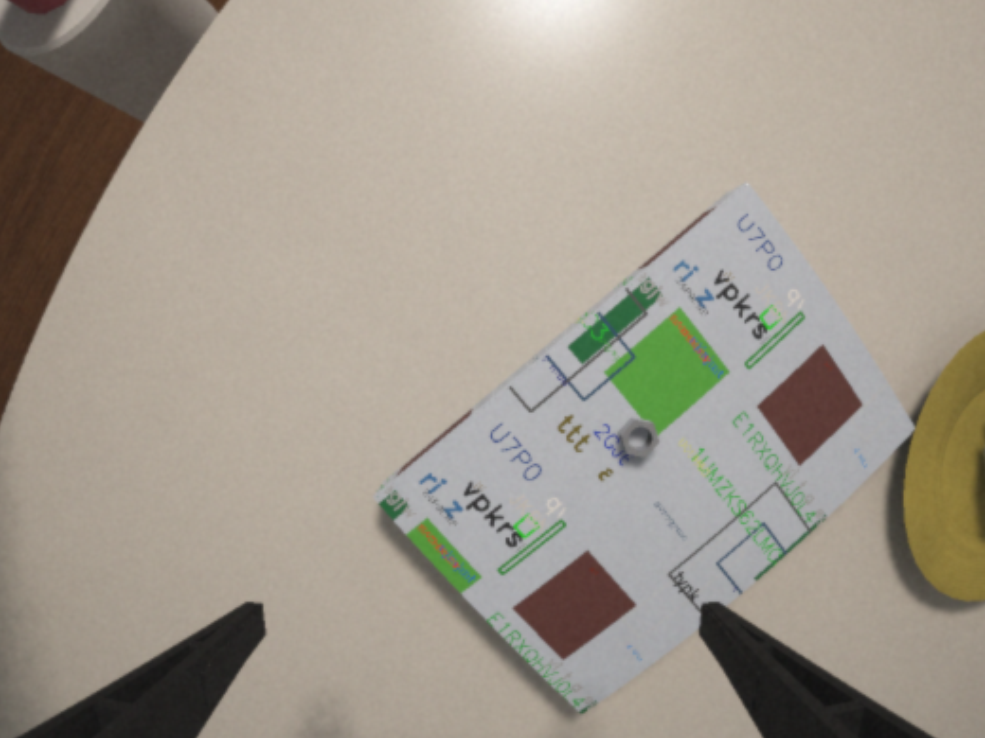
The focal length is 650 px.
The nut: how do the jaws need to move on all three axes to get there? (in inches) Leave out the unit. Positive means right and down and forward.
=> (2.3, -1.0, 3.9)
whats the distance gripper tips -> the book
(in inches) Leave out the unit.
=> 5.0
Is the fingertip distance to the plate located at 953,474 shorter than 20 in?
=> Yes
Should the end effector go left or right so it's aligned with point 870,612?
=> right
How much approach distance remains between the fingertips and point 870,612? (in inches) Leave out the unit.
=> 5.1
